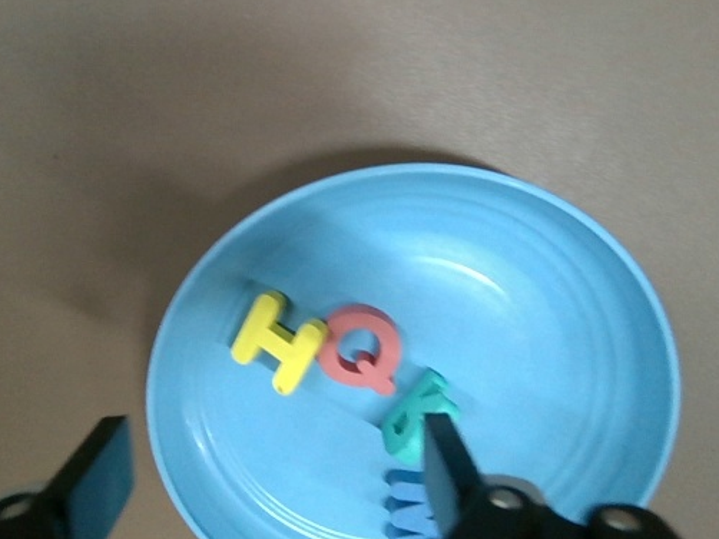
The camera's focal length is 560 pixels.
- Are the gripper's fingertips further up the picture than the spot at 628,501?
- Yes
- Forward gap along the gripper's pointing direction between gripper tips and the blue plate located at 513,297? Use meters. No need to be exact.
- Approx. 0.05m
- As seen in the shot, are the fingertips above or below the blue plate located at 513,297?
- Below
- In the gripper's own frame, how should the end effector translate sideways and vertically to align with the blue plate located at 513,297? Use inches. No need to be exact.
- 3in to the right; 1in up
